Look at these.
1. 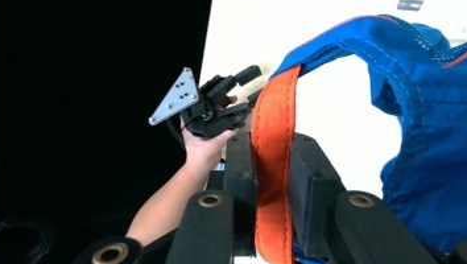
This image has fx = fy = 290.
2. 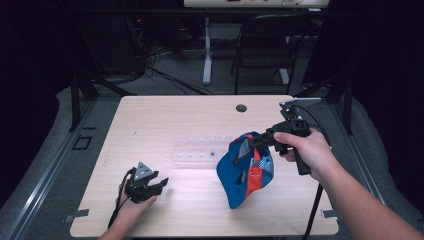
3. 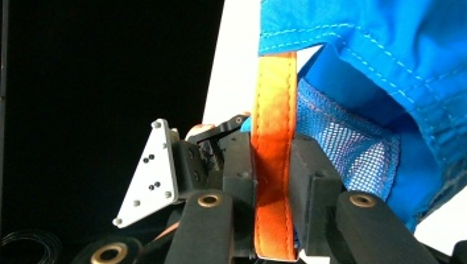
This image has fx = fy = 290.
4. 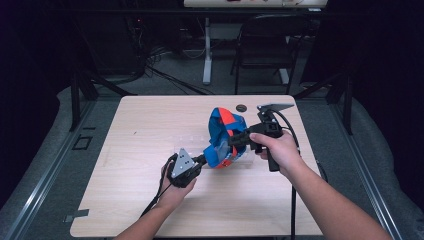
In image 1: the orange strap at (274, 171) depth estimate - 10cm
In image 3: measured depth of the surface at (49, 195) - 118cm
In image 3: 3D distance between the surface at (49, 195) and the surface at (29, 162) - 17cm
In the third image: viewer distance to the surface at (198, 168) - 24cm
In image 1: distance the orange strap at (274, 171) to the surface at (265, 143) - 1cm
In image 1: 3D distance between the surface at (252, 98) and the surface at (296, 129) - 8cm
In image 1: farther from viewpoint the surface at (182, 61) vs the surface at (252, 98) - the surface at (182, 61)
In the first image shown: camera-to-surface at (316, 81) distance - 39cm
